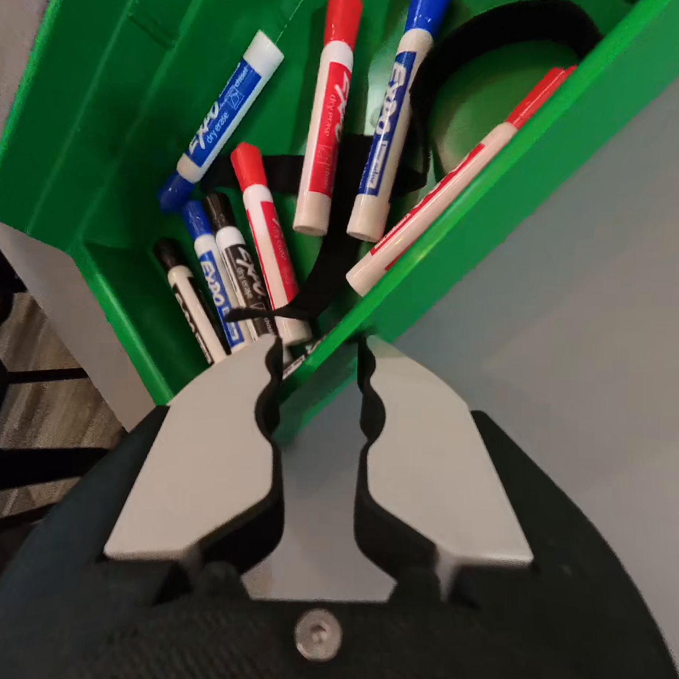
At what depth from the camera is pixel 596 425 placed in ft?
0.555

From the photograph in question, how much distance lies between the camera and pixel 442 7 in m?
0.190

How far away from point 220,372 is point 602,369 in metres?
0.156

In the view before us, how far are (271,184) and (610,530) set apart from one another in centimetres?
24.4

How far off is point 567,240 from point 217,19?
0.213 metres

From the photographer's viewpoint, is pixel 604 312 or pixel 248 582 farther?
pixel 248 582

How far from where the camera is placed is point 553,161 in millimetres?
133

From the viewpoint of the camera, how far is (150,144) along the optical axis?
0.243 m

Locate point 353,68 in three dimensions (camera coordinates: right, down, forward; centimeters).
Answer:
(0.7, -14.4, 22.2)

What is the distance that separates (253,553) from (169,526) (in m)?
0.016

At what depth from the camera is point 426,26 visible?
0.189 meters

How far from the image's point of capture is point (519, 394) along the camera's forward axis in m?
0.183

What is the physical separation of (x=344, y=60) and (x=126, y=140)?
13.3 centimetres

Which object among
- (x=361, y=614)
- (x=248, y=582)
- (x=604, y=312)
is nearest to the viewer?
(x=361, y=614)

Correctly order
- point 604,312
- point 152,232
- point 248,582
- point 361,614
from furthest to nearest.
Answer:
point 152,232
point 248,582
point 604,312
point 361,614

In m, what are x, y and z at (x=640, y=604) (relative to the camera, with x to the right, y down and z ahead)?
(0.044, 0.040, 0.058)

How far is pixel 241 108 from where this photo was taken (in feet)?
0.783

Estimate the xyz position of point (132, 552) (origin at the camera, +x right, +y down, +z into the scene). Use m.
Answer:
(-0.034, 0.035, 0.060)

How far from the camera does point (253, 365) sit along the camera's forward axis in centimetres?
11.0

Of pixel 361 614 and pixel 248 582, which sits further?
pixel 248 582

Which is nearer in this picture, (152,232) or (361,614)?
(361,614)

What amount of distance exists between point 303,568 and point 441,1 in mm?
303

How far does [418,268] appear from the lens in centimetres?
12.7
